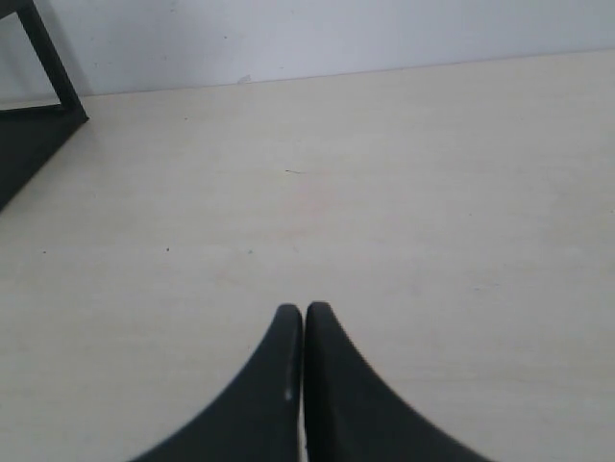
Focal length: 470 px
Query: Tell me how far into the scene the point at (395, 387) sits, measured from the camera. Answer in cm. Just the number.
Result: 28.1
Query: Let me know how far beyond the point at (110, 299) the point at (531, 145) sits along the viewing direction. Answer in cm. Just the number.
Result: 8.6
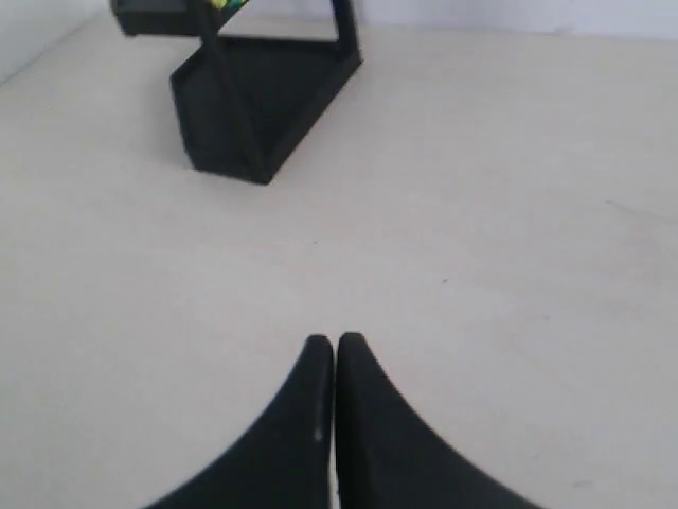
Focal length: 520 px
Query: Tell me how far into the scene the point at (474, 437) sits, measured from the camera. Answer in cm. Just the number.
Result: 32.2
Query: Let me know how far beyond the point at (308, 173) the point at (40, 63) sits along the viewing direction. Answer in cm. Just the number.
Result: 36.4
